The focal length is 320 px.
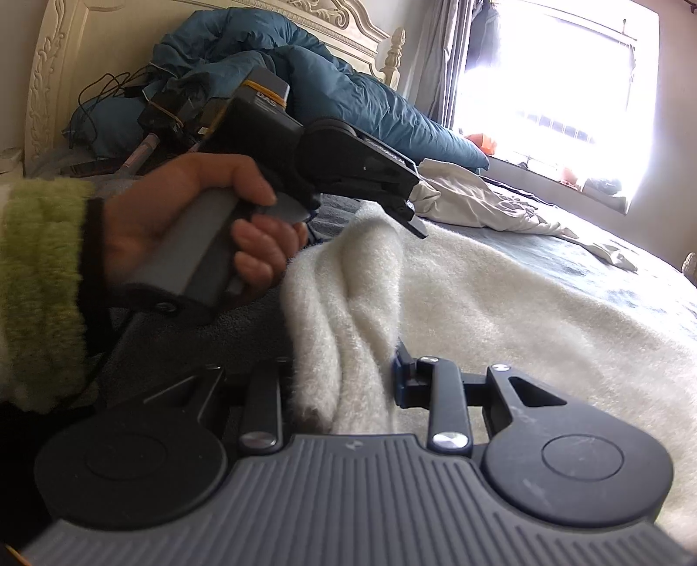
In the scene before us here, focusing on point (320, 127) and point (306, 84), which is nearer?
point (320, 127)

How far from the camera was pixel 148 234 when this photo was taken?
0.140m

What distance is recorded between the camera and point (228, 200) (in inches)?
6.24

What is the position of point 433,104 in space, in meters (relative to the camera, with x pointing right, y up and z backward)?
(0.541, 1.145, -1.965)

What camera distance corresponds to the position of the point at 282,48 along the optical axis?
69.0cm

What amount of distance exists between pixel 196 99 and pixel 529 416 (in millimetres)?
692

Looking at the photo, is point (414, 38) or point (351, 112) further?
point (414, 38)

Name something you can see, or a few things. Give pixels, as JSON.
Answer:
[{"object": "fluffy white garment", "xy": [501, 305]}]

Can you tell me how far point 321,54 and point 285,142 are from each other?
103.6 cm

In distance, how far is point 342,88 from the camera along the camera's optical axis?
748 millimetres

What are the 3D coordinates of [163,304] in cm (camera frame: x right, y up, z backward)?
(-9.0, -1.6, -13.3)

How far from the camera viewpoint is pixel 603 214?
1.714 m

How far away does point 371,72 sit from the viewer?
1.596 metres

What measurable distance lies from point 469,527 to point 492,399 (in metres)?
0.048

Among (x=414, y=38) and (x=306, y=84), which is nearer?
(x=306, y=84)

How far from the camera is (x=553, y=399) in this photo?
0.223 feet

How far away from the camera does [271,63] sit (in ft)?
2.129

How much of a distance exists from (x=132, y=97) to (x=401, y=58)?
6.022 feet
